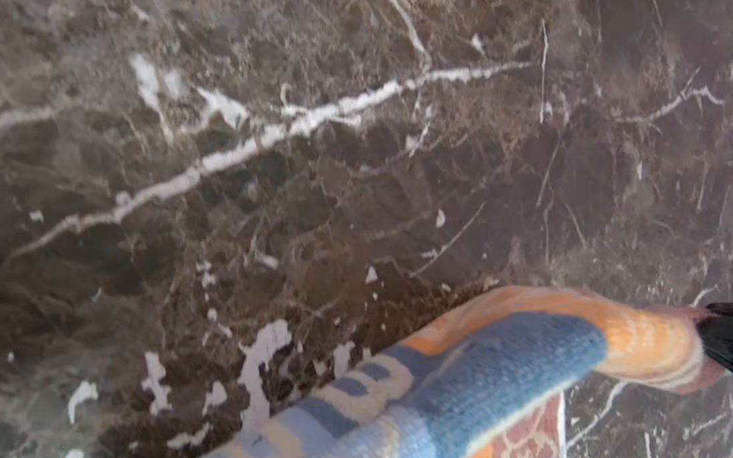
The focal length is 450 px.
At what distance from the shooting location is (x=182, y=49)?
0.157 metres

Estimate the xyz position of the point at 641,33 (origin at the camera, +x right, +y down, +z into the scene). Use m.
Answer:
(0.190, -0.127, 0.392)

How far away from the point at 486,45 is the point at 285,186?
0.148 m

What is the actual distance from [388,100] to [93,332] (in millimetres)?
157

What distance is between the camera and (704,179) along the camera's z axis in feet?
1.541

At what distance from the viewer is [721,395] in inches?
19.85

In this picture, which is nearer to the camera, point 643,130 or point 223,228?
point 223,228

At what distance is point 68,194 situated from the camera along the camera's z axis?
0.420 ft

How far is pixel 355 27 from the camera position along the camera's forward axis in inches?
8.28

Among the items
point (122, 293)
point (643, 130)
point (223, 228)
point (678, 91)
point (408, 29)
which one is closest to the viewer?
point (122, 293)

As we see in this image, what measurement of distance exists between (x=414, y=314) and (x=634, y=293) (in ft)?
0.760

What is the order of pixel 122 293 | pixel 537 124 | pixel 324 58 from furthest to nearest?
pixel 537 124 → pixel 324 58 → pixel 122 293

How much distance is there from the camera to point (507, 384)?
141mm

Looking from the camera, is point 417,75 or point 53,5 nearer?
point 53,5

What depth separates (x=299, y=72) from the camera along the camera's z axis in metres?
0.190

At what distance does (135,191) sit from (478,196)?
0.594ft

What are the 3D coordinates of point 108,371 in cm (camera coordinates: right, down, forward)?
(-8.5, 4.4, 13.2)

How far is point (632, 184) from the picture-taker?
382mm

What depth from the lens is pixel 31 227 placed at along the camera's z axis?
0.120 meters

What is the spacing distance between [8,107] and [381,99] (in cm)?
15.0

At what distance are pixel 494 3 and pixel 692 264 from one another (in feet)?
1.012

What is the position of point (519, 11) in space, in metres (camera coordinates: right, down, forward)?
(0.081, -0.111, 0.292)

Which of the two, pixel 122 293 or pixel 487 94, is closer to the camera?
pixel 122 293
